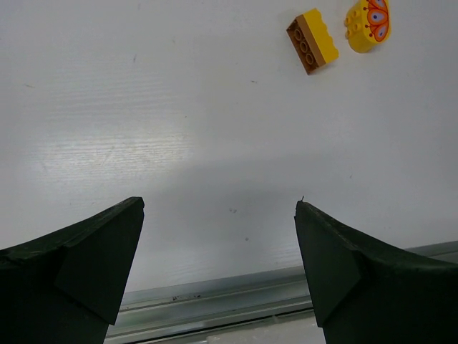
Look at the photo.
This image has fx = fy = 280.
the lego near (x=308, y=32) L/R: Right.
